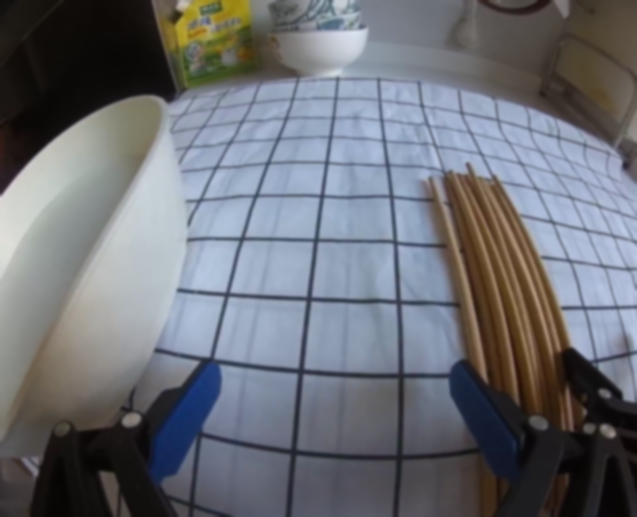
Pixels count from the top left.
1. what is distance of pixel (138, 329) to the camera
10.6 cm, roughly.
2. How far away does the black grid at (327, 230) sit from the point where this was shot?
It's about 17.6 cm away.
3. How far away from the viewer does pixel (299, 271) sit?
16.0 cm from the camera.
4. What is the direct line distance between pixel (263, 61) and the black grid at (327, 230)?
Estimated: 38.5 cm.
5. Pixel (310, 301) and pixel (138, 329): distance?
Estimated: 8.8 cm.
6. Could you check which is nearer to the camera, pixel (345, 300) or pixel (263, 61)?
Pixel (345, 300) is nearer the lens.
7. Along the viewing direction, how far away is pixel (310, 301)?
About 14.9 cm.
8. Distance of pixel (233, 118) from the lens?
I'd say 27.5 cm.
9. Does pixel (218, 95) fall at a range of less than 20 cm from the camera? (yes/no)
No
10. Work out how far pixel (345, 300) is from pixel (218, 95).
Best guess: 31.9 cm.
